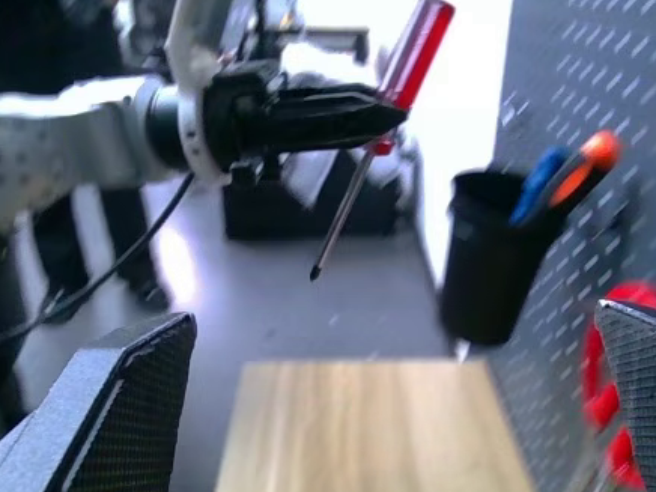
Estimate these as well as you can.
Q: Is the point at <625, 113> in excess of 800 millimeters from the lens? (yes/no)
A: No
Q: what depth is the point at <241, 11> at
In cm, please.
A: About 34.7 centimeters
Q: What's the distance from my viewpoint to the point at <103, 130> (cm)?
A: About 34.9 centimeters
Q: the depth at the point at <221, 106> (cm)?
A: About 33.8 centimeters
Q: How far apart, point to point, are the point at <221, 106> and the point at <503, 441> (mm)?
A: About 415 millimeters
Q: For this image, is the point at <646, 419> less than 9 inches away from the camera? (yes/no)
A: Yes
